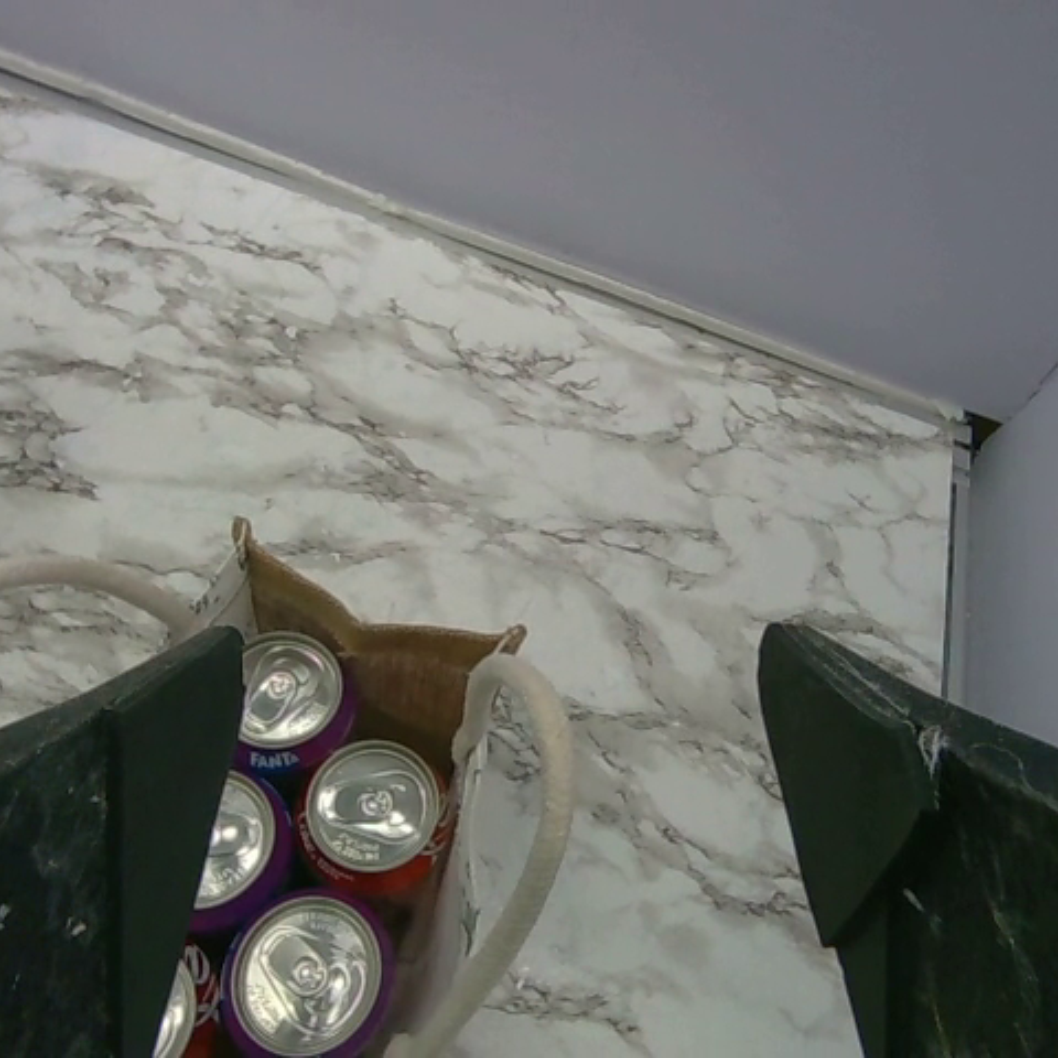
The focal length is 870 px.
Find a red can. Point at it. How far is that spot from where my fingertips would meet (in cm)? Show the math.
Where the fingertips would meet: at (502, 640), depth: about 14.9 cm
Red can: at (373, 821), depth: about 35.3 cm
Ahead = object depth - fingertip depth = 35.3 - 14.9 = 20.4 cm
Right of the fingertips: about -6.2 cm
Down from the fingertips: about 9.9 cm
Total distance = sqrt(ahead^2 + right^2 + down^2) = sqrt(20.4^2 + (-6.2)^2 + 9.9^2) = 23.5 cm
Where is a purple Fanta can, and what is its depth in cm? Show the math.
Position in the image: (309, 970)
Opposite edges: (223, 974), (393, 974)
Size in pixels = 393 - 223 = 170 px
True size: about 6.2 cm
Distance = focal length * true size / size in pixels = 870 * 6.2 / 170 = 31.7 cm
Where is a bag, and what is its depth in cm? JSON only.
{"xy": [428, 682], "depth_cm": 39.1}
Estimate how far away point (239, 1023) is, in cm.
30.8
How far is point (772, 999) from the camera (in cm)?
45.3
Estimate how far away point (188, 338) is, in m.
0.615
